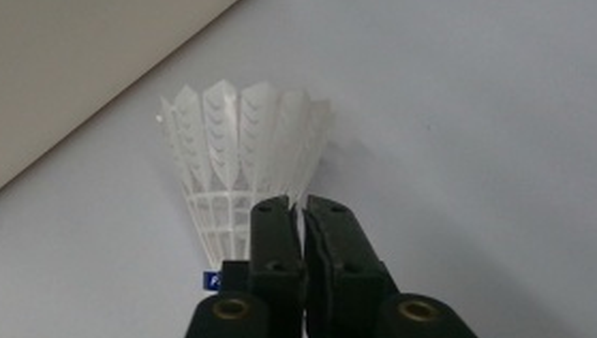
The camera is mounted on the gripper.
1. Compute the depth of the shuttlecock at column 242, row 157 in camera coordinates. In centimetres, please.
13.9
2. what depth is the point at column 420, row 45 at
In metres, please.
0.207
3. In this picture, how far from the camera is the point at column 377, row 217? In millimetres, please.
174
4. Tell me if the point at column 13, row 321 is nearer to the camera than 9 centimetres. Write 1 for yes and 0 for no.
0
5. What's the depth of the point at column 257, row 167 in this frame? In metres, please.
0.139
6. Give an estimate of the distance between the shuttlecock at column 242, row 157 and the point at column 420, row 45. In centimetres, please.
10.7
